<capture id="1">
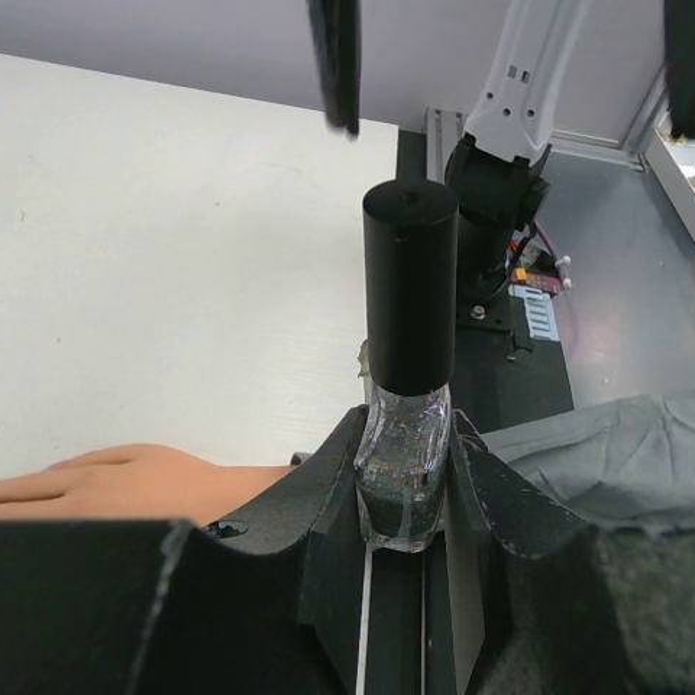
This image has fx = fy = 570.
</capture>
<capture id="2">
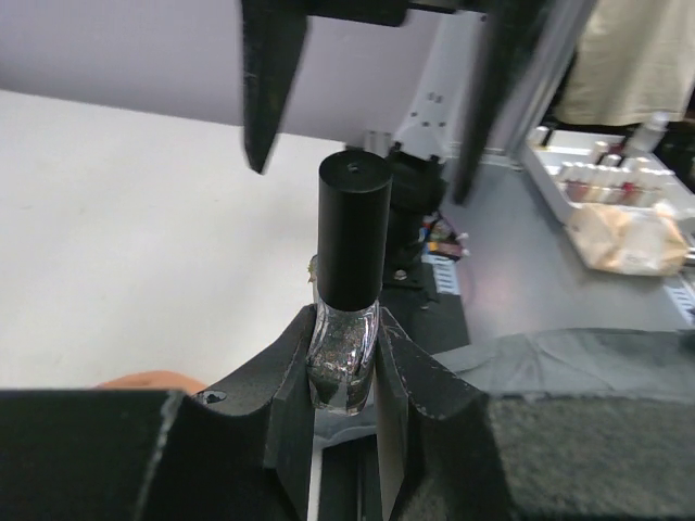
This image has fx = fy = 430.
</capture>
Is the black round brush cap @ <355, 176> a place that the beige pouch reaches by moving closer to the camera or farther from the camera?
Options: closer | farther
closer
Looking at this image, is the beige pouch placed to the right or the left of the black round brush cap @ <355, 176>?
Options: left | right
right
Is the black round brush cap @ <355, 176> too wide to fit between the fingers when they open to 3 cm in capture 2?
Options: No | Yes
No
